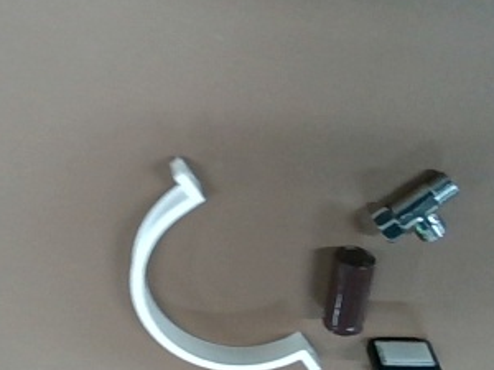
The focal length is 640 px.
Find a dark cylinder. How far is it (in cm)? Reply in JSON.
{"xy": [354, 265], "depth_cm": 45.0}
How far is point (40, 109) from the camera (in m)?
0.415
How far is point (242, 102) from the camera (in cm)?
41.5
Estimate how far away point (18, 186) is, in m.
0.441
